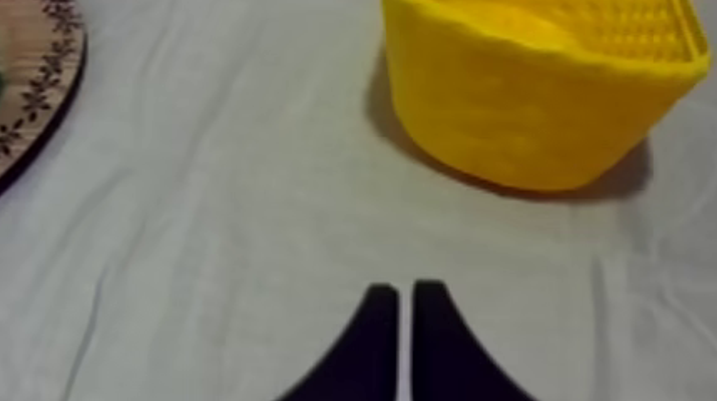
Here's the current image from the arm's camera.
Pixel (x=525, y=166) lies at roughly 13.4 in from the camera.
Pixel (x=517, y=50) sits 11.0 in from the camera.
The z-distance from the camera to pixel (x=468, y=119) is 12.8 in.
